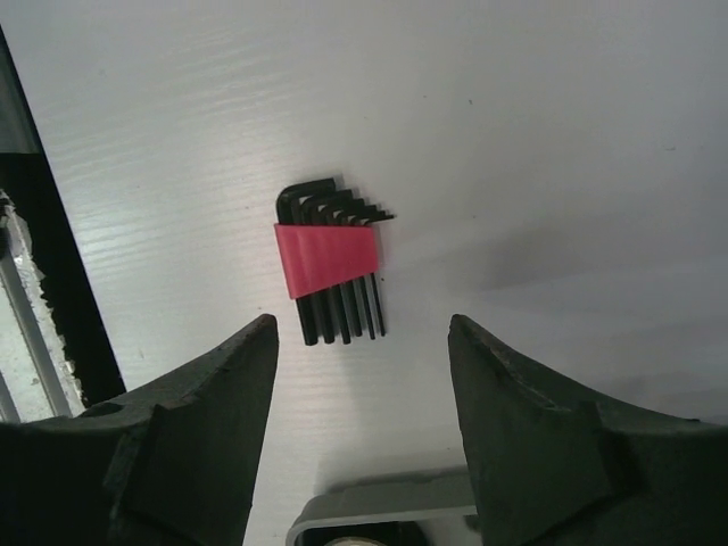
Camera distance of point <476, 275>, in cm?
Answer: Looks like 15.9cm.
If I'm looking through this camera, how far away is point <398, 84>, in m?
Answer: It's about 0.147m away.
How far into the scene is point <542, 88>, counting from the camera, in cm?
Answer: Looks like 14.0cm.
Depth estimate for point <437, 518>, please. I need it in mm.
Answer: Point <437, 518> sits about 176mm away.
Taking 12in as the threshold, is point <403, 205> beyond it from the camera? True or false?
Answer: False
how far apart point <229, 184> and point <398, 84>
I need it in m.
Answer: Around 0.071m.
